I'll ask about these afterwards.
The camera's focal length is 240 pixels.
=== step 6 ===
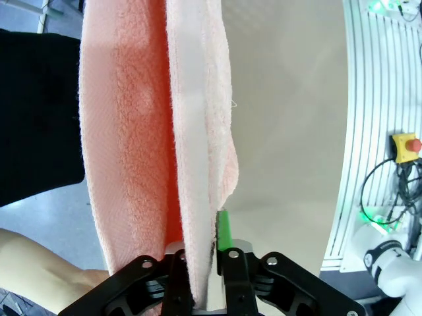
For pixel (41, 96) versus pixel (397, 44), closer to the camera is pixel (41, 96).
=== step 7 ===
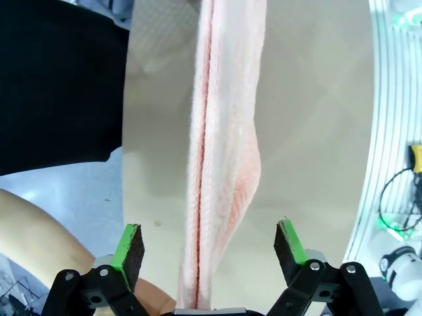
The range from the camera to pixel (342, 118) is 18.4 in.
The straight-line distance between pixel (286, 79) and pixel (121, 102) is 16.0 in.
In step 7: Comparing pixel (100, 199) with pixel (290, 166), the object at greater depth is pixel (100, 199).
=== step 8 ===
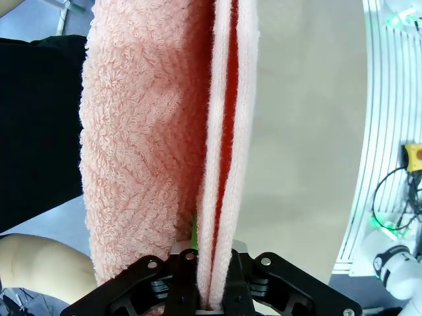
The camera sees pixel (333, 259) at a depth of 20.8 in.
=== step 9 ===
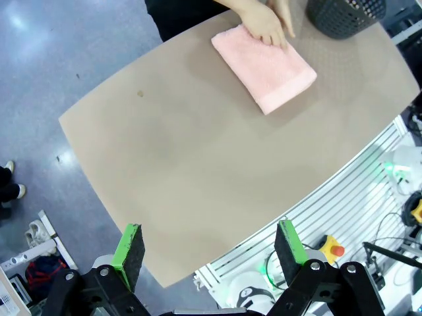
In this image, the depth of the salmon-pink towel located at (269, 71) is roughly 23.2 in.
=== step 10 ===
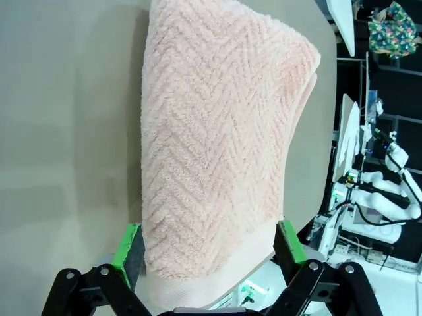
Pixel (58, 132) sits 5.3 in from the camera.
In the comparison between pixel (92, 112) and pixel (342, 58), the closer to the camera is pixel (92, 112).
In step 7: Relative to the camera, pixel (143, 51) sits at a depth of 21.1 in.
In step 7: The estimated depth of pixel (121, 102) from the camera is 22.6 in.
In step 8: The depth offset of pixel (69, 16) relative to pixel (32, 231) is -17.4 in.
